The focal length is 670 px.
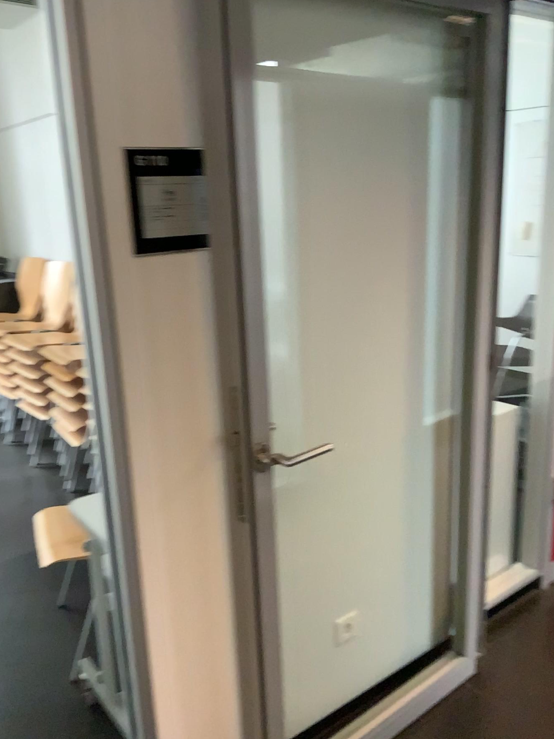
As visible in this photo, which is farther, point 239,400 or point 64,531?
point 64,531

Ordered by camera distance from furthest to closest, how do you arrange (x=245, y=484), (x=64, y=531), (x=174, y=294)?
(x=64, y=531) → (x=245, y=484) → (x=174, y=294)

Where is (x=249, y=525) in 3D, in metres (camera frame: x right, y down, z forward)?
(-0.07, 0.36, 1.55)

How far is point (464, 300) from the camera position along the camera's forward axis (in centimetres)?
205

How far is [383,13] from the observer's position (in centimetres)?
162

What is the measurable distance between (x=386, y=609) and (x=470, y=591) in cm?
28

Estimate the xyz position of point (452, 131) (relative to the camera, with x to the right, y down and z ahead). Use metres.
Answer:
(0.49, -0.66, 1.86)

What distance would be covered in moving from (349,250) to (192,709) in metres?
1.26

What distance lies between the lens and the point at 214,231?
1.41m

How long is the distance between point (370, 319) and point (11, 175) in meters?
3.32

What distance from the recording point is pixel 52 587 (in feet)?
9.46

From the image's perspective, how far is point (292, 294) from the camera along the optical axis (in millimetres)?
1659

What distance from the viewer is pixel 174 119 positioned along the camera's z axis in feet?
4.43

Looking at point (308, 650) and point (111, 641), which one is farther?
point (111, 641)

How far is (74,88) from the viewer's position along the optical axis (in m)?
1.28

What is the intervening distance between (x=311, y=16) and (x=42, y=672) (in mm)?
2263

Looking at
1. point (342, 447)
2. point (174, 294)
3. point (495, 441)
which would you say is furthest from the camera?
point (495, 441)

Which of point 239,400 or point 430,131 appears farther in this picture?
point 430,131

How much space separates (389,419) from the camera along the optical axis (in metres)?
2.02

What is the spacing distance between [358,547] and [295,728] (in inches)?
21.5

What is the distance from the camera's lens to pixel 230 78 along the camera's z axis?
1.35 metres

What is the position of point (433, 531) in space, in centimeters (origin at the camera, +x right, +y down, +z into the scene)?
(50, 52, 214)

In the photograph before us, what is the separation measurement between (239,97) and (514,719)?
1.97 metres
